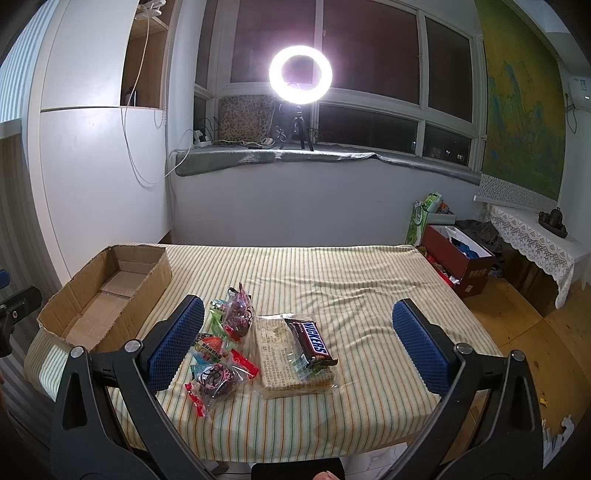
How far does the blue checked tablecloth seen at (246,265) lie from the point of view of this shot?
not visible
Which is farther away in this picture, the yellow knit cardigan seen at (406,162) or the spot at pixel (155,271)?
not in this picture
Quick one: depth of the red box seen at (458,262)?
0.650m
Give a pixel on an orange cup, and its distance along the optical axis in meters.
not found
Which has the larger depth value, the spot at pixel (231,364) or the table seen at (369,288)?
the table seen at (369,288)
